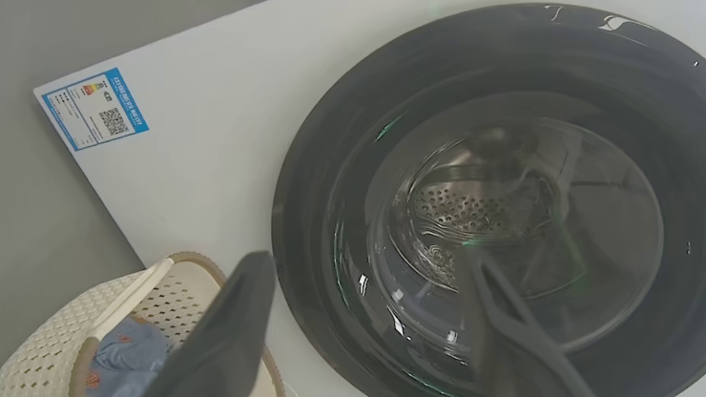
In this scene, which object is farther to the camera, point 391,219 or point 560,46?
point 391,219

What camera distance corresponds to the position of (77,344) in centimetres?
40.2

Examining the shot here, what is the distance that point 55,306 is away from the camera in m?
0.52

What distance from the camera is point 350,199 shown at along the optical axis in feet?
1.61

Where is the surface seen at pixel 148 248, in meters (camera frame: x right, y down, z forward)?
(-0.256, 0.064, 0.598)

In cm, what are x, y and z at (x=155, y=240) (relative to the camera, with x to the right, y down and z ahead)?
(-24.3, 5.2, 59.0)

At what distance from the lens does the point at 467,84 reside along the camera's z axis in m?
0.42

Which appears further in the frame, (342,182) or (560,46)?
(342,182)

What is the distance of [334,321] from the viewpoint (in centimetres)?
54.3

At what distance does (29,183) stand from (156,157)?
0.458 feet

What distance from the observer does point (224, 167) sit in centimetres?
52.3

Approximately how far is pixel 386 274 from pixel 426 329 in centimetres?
9.0

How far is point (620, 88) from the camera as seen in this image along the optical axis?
388 millimetres

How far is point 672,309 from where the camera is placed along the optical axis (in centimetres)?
46.5

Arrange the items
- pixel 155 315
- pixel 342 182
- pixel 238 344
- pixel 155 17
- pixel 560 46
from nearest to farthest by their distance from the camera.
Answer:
1. pixel 238 344
2. pixel 560 46
3. pixel 342 182
4. pixel 155 315
5. pixel 155 17

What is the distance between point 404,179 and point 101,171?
351 mm

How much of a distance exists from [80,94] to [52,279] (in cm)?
20.4

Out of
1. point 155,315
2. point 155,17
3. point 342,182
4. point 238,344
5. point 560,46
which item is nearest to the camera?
point 238,344

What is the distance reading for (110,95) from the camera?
1.666 feet

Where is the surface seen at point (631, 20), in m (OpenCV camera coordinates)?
(0.223, -0.143, 0.363)

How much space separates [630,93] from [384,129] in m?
0.22

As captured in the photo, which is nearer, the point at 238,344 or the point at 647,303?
the point at 238,344

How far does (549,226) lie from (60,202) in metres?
0.56
